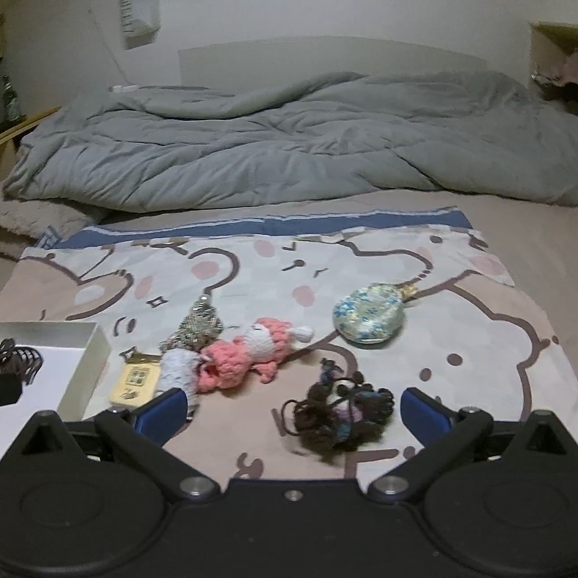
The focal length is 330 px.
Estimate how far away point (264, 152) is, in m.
0.708
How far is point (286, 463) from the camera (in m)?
0.286
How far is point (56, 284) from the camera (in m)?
0.518
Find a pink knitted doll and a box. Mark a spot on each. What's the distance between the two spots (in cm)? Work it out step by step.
Pink knitted doll: pixel (268, 342), depth ≈ 35.8 cm
Box: pixel (63, 358), depth ≈ 39.0 cm
Offset across the image ≈ 31.0 cm
Depth offset = 39.0 - 35.8 = 3.2 cm
Straight-line distance = sqrt(offset across the image^2 + depth offset^2) = sqrt(31.0^2 + 3.2^2) = 31.2 cm
